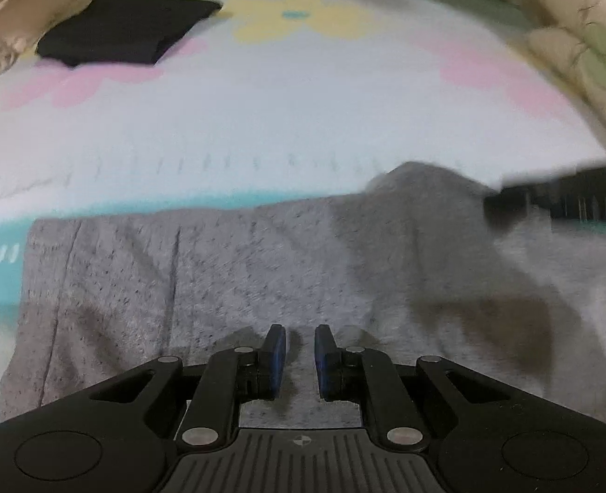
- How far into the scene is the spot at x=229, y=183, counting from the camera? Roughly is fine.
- 0.27 meters
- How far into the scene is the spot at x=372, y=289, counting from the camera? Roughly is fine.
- 0.20 meters
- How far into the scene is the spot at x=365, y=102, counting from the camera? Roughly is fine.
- 0.36 meters
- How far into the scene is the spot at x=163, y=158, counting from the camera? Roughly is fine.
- 0.28 meters
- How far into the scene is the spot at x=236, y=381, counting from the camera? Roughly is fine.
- 0.08 meters
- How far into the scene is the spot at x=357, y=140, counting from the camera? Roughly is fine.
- 0.31 meters
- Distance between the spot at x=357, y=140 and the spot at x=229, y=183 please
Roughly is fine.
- 0.13 meters
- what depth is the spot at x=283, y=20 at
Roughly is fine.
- 0.49 meters
